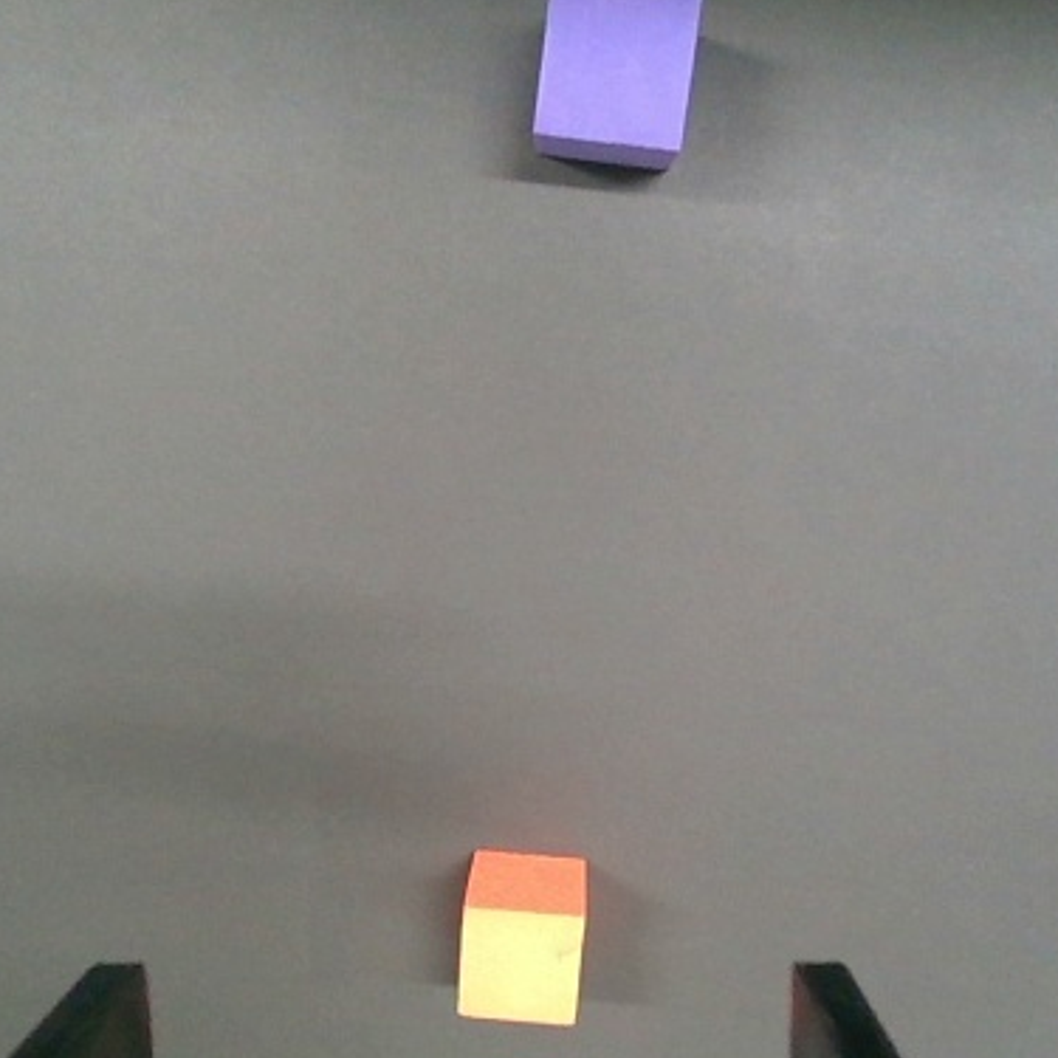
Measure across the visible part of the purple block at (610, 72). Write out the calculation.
True size ≈ 6.0 cm
Endpoints: (544, 64), (689, 82)
Size in the image = sqrt((689 - 544)^2 + (82 - 64)^2) = 146 px
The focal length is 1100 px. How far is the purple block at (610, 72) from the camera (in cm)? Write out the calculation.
Depth = focal length * true size / size in the image = 1100 * 6.0 / 146 = 45.2 cm
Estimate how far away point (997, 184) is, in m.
0.497
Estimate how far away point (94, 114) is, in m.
0.509
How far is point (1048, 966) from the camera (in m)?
0.594
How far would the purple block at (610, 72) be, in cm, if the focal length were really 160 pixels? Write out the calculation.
Depth = focal length * true size / size in the image = 160 * 6.0 / 146 = 6.6 cm
